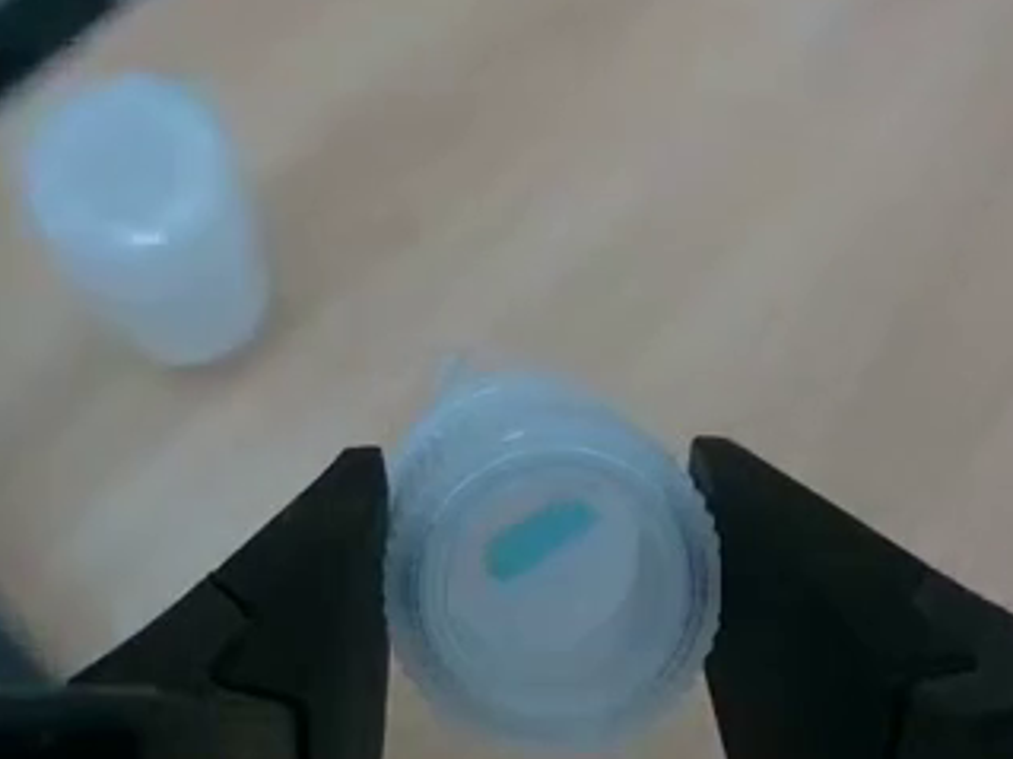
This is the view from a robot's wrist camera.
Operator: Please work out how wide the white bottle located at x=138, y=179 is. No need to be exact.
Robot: 3 cm
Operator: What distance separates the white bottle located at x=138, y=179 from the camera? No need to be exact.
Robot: 15 cm
